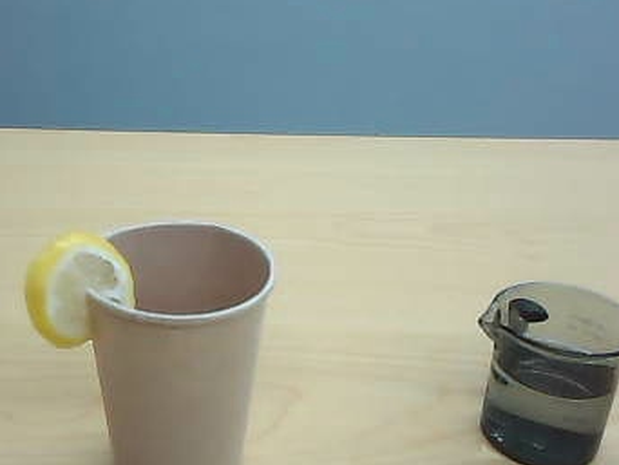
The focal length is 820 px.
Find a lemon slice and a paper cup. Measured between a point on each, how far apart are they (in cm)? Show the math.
Lemon slice: at (69, 288), depth ≈ 27.9 cm
Paper cup: at (180, 360), depth ≈ 28.1 cm
Difference in the image plane ≈ 4.5 cm
Depth difference = 28.1 - 27.9 = 0.2 cm
Straight-line distance = sqrt(difference in the image plane^2 + depth difference^2) = sqrt(4.5^2 + 0.2^2) = 4.5 cm
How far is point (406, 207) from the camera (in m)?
0.59
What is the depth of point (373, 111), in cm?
71.8
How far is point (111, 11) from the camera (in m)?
0.68
